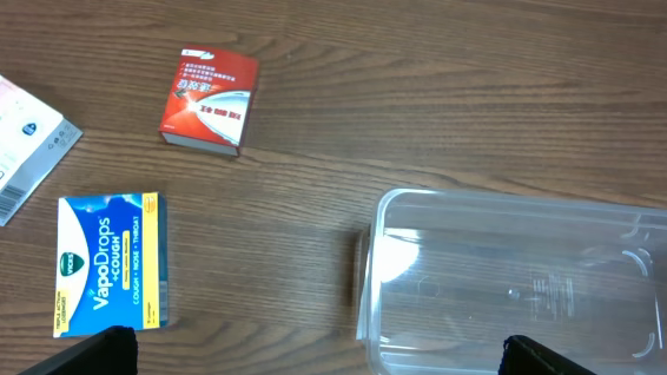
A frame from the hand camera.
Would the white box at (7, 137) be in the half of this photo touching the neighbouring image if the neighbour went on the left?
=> yes
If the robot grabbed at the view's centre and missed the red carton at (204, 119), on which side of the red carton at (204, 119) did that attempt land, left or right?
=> right
